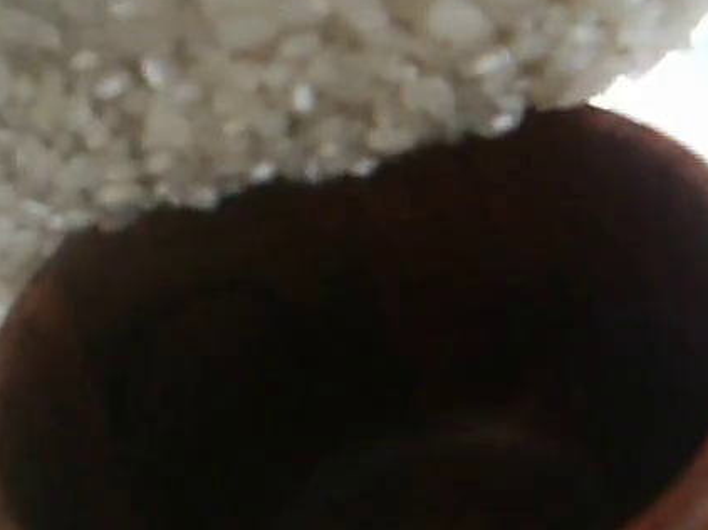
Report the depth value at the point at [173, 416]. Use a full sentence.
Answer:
The point at [173, 416] lies at roughly 107 millimetres from the camera.
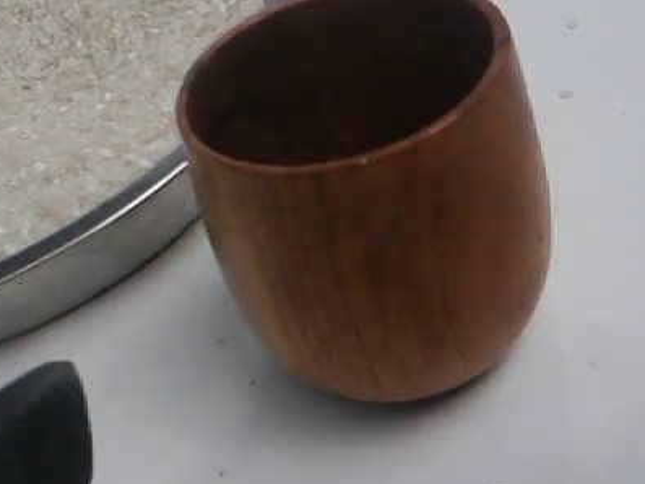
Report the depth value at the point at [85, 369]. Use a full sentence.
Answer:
The point at [85, 369] lies at roughly 223 millimetres from the camera.
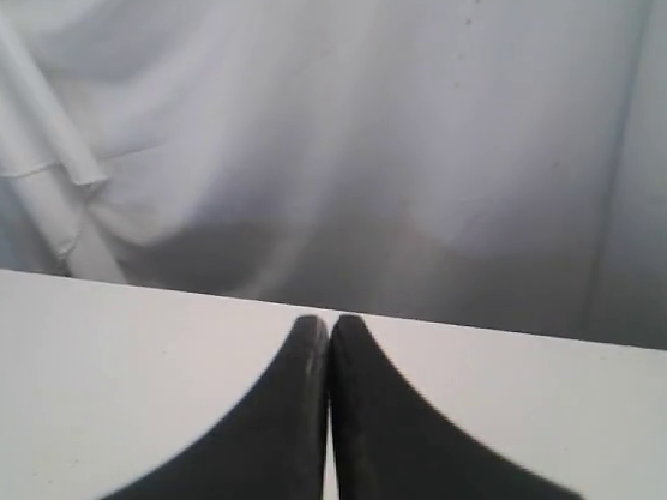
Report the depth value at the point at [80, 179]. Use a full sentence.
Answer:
The point at [80, 179] lies at roughly 908 millimetres from the camera.
